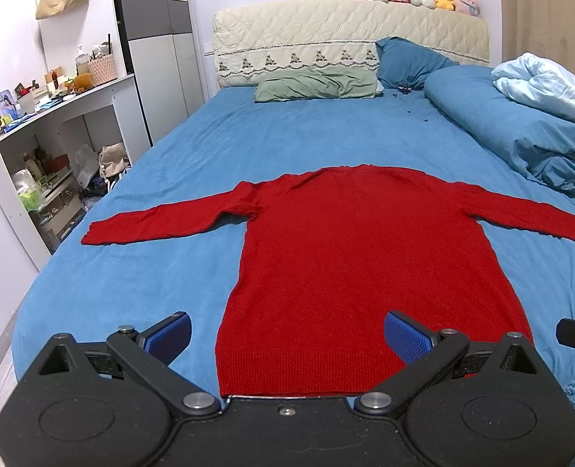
Quick sanity check: the point at (x=66, y=160) more than 0.6m out from the camera? (yes/no) yes
Depth order question: does the point at (x=374, y=238) come after the point at (x=376, y=119) going away from the camera? (yes/no) no
Which lies at the greater depth: the red long-sleeved knit sweater near (x=363, y=256) or the point at (x=475, y=323)? the red long-sleeved knit sweater near (x=363, y=256)
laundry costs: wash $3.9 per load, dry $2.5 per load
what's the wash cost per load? Washing costs $3.9 per load.
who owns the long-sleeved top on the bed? Can't tell who owns it from the photo.
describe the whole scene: A red long-sleeved top is laid out flat on a bed with a blue sheet, with pillows and bedding toward the headboard. Shelves with assorted clutter stand on the left. Black gripper parts with blue pads show along the bottom.
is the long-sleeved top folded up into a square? No, it's spread out flat.
